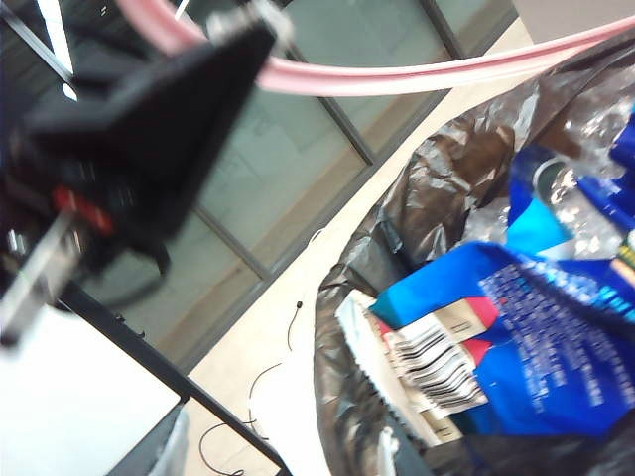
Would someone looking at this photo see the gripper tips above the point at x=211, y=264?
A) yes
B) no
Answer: B)
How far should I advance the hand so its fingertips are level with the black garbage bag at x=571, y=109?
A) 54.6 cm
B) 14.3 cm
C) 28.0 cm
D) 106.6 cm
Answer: B)
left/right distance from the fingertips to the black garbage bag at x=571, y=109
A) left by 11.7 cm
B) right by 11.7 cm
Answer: B)
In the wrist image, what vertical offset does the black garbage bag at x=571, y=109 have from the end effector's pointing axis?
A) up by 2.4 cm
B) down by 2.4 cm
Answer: A)
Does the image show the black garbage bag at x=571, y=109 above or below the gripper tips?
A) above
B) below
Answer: A)
